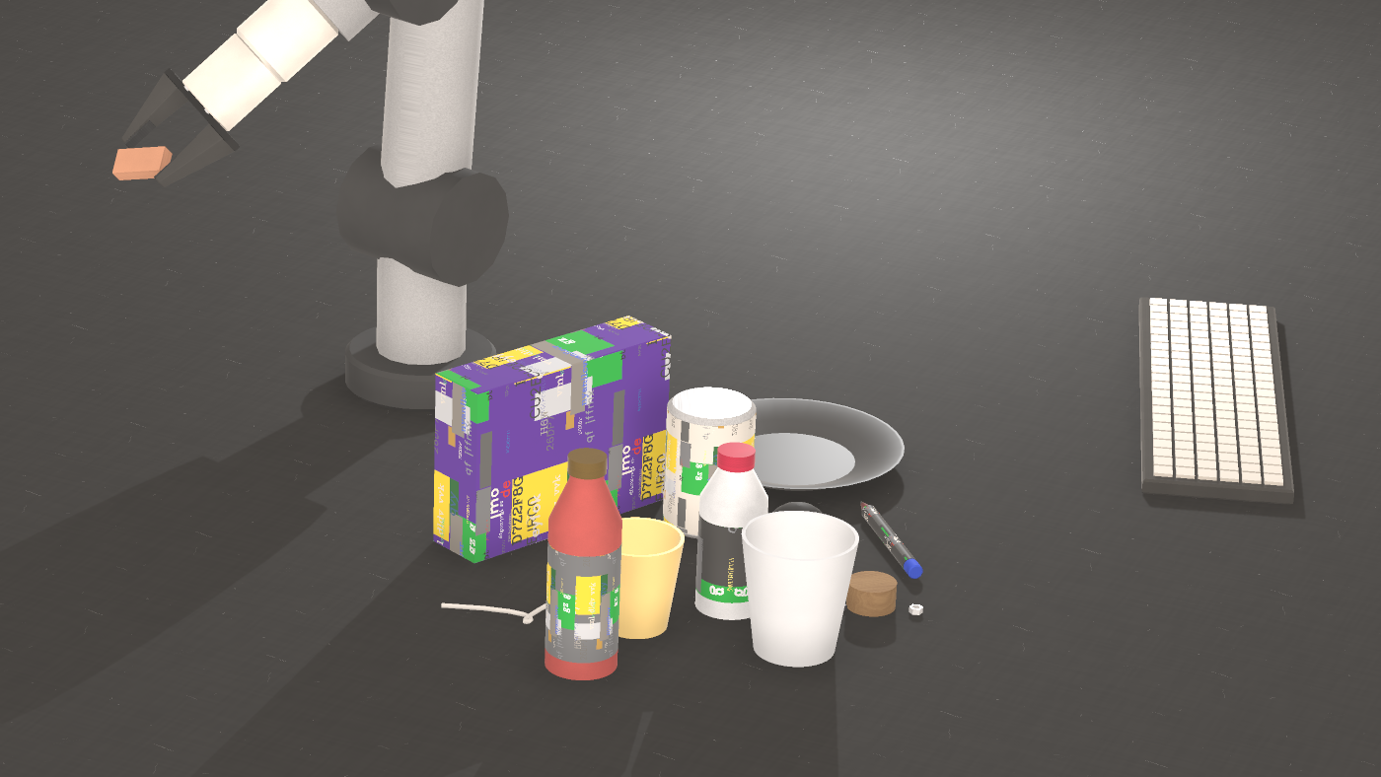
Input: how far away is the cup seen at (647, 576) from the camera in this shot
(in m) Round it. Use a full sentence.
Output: In this image, the depth of the cup seen at (647, 576) is roughly 3.0 m.
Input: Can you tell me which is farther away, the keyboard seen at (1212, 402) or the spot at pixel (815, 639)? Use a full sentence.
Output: Between the keyboard seen at (1212, 402) and the spot at pixel (815, 639), the object deeper in the scene is the keyboard seen at (1212, 402).
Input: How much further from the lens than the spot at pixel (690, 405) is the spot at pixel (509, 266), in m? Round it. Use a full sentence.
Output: The distance from the camera to the spot at pixel (509, 266) exceeds that to the spot at pixel (690, 405) by 0.6 m.
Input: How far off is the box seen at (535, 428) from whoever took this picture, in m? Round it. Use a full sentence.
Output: The picture puts the box seen at (535, 428) at a depth of 3.2 m.
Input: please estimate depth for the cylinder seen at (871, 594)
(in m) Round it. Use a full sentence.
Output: Relative to the camera, the cylinder seen at (871, 594) sits at a depth of 3.1 m.
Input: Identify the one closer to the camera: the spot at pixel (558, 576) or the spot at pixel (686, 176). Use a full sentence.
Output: In this photo, of the spot at pixel (558, 576) and the spot at pixel (686, 176), the one closer to the camera is the spot at pixel (558, 576).
